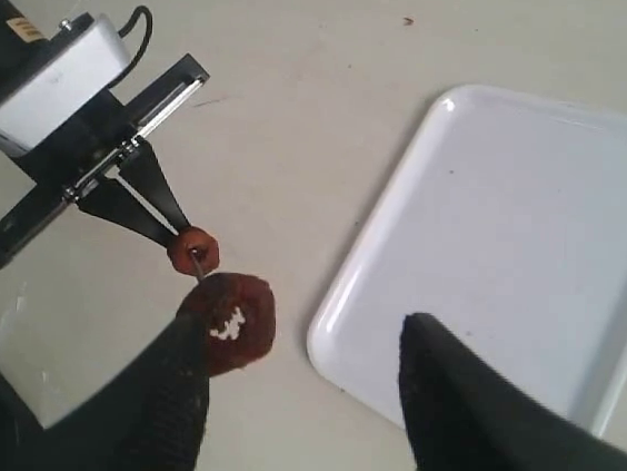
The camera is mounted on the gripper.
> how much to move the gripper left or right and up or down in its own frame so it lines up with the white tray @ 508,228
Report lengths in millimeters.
It's 153 mm to the right and 83 mm down in the gripper's frame.
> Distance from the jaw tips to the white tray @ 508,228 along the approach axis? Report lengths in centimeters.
26.2 cm in the pointing direction.
